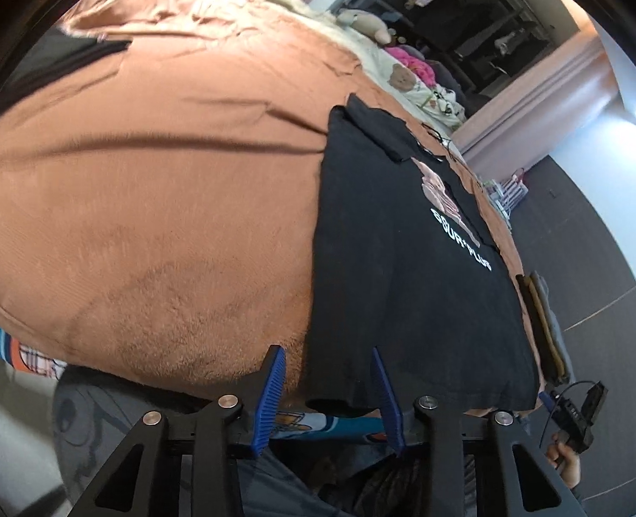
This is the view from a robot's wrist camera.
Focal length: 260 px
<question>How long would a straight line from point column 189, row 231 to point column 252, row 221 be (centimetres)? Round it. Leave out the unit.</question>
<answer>4</answer>
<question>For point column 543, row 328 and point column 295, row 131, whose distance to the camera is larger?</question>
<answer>point column 543, row 328</answer>
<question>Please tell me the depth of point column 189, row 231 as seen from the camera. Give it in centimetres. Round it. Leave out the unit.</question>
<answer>12</answer>
